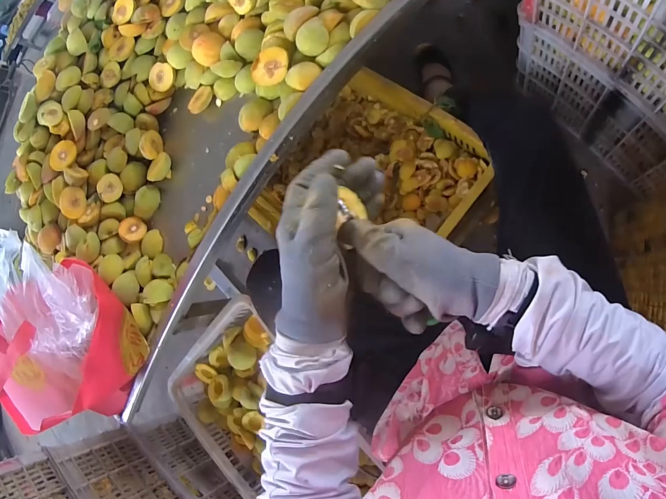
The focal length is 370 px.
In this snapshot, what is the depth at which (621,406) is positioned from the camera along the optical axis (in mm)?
225

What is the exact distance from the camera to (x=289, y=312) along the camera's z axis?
29.7cm

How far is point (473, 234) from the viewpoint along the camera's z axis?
2.525 ft

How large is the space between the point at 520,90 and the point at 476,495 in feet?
2.781

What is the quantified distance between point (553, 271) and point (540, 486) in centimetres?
16.3

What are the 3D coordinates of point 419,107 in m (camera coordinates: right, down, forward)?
(0.138, -0.246, 0.580)

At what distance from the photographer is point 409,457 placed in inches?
11.70

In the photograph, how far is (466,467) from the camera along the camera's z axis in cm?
24.2

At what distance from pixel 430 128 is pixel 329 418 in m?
0.497

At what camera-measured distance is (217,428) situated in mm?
741

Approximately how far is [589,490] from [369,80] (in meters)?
0.714

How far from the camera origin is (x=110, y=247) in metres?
0.600

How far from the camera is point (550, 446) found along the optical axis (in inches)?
7.98

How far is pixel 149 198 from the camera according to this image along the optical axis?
60.0 cm

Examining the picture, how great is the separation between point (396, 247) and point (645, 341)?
221mm

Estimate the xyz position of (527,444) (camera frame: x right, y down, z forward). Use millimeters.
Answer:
(145, 147, 221)

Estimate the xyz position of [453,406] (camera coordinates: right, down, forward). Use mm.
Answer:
(114, 151, 317)
